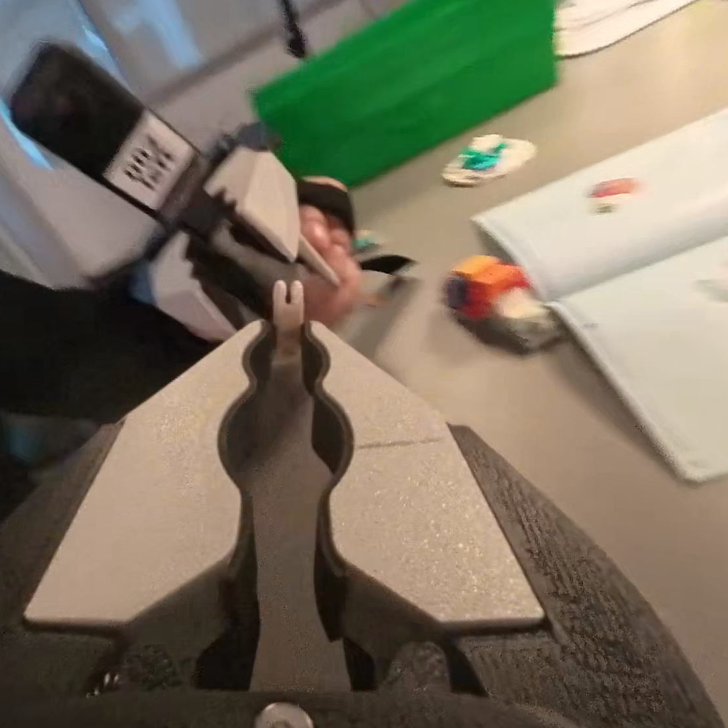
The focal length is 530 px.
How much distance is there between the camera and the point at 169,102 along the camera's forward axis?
9.256ft

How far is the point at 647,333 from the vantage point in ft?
0.773

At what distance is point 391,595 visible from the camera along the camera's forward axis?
0.068 meters

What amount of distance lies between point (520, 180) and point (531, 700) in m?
0.400

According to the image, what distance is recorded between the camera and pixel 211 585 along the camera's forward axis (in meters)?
0.066

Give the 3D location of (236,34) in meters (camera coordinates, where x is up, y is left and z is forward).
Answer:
(1.721, 0.698, 2.714)

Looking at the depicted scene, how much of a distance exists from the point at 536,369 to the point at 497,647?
0.673ft

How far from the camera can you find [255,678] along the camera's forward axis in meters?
0.185

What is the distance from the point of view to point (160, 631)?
0.061 metres

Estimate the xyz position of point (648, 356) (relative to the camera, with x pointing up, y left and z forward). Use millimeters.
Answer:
(2, -109, 228)

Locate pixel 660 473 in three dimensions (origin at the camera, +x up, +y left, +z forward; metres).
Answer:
(-0.038, -0.099, 0.199)

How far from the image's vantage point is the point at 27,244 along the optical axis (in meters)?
2.943

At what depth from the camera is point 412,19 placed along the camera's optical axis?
25.09 inches

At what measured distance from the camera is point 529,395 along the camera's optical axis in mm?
246
